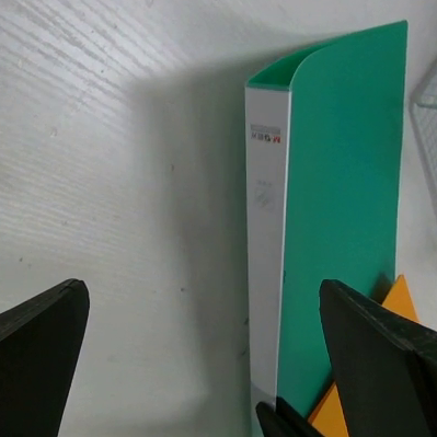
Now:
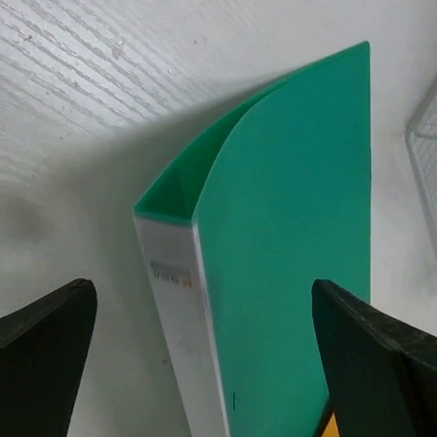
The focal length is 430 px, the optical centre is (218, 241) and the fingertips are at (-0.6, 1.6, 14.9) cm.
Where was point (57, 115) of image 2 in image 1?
[99, 50]
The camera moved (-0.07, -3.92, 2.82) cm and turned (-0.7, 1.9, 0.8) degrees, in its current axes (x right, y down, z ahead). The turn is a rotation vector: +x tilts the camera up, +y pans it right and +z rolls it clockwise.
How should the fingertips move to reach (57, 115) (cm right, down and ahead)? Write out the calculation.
Same point in image 1: (99, 50)
Lens distortion: small
Corrected for the turn = (99, 50) rotated by (0.7, -1.9, -0.8) degrees = (80, 44)
Shift in y = 44 - 115 = -71 px
Pixels from centre = 44 - 241 = -197 px
Depth = (focal length × move down - pixels from centre × move ahead) / shift = (430 × (-3.92) - (-197) × 2.82) / (-71) = (-1685.6 - (-555.54)) / (-71) = -1130.06 / (-71) = 15.9 cm
Right of the camera = (x - centre x) × depth / focal length = (57 - 218) × 15.9 / 430 = -6.0 cm
Down from the camera = (y - centre y) × depth / focal length = (115 - 241) × 15.9 / 430 = -4.7 cm
From the fingertips = (right, down, depth) - fingertips = (-6.0, -4.7, 15.9) - (-0.6, 1.6, 14.9) = (-5.4, -6.3, 1.0) cm
Between the fingers? no
